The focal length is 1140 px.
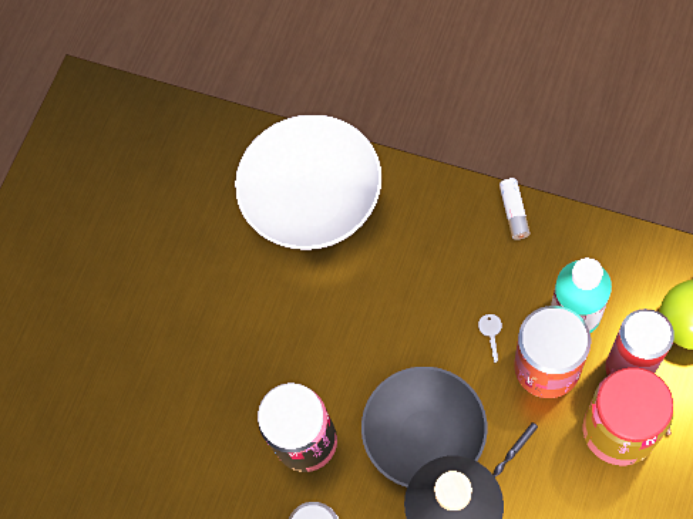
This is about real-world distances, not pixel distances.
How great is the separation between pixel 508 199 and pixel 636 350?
27.3cm

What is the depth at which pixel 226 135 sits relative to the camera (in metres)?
1.431

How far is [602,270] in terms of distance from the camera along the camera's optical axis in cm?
121.2

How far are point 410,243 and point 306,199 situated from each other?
0.138 meters

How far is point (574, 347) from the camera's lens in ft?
3.865

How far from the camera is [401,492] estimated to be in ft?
4.101

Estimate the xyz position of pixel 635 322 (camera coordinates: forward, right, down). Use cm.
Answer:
(115.7, 29.1, 6.3)

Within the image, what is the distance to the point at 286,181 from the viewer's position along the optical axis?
1.395 meters

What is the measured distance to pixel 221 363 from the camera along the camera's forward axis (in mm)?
1324

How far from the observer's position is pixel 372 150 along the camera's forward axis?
1340 millimetres

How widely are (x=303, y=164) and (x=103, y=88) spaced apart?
0.954ft

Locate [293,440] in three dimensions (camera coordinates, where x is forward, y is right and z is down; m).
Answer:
(1.149, -0.053, 0.183)

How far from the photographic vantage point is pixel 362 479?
4.132ft

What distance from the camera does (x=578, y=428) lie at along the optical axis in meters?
1.258

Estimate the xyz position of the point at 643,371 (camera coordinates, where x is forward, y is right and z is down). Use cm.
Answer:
(114.8, 29.8, 11.3)
